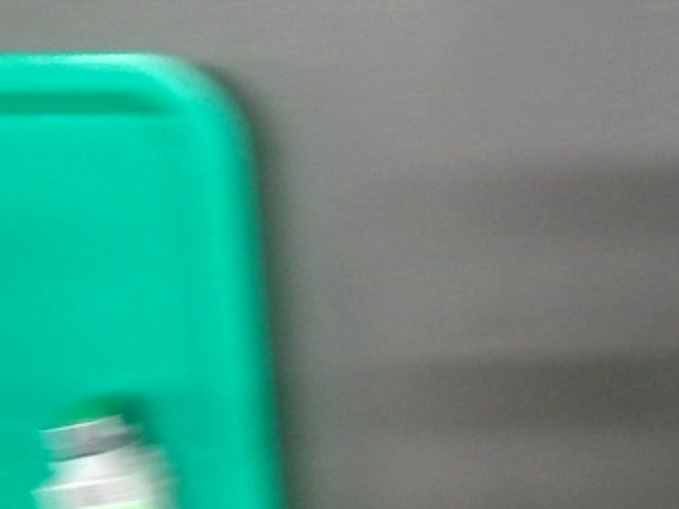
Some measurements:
Prompt: Depth to point <442, 76>, please. Answer in cm. Tell me briefly.
Response: About 29.2 centimeters.

Prompt: When you look at this picture and think about how far things are from the camera, which would you say is nearer, point <539, 56> or point <394, 446>? Answer in a sentence.
Response: Point <539, 56> sits closer.

Prompt: Give me the depth of point <487, 396>. Answer in cm. Tell me briefly.
Response: Somewhere near 32.3 centimeters.

Prompt: please estimate depth for point <16, 157>
Answer in cm. Tell me briefly.
Response: Around 33.1 centimeters.

